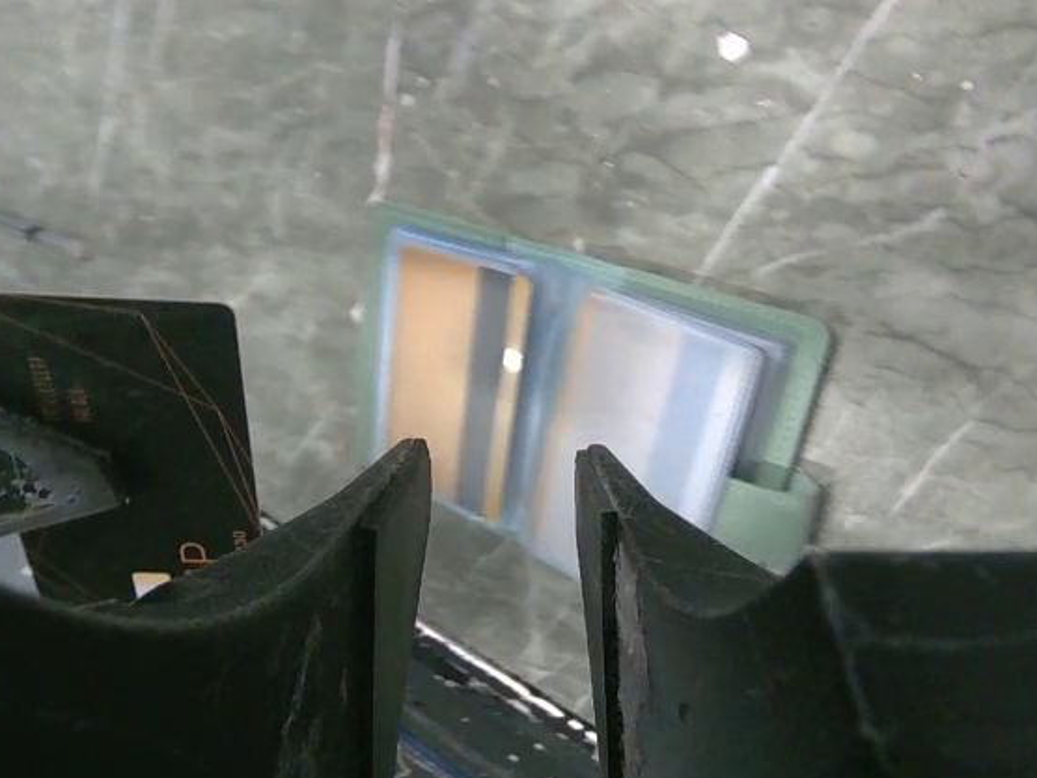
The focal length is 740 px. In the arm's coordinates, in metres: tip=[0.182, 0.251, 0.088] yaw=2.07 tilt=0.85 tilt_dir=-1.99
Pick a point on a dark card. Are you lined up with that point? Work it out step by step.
Dark card: at (140, 377)
Going straight down, the gripper lands at: (658, 380)
Error right in the image ~ -0.061 m
Error up in the image ~ 0.015 m
Image right, in the arm's axes = (cos(yaw), sin(yaw)) = (cos(2.07), sin(2.07)) = (-0.479, 0.878)
Image up, in the arm's axes = (-sin(yaw), cos(yaw)) = (-0.878, -0.479)
Move = error right * image right + error up * image up = -0.061 * (-0.479, 0.878) + 0.015 * (-0.878, -0.479) = (0.016, -0.061) m
New position = tip + move = (0.182, 0.251) + (0.016, -0.061) = (0.198, 0.190) m
Distance to move = sqrt(0.016**2 + (-0.061)**2) = 0.063 m
Lined up (within 0.02 m)? 0.063 >= 0.02, so no
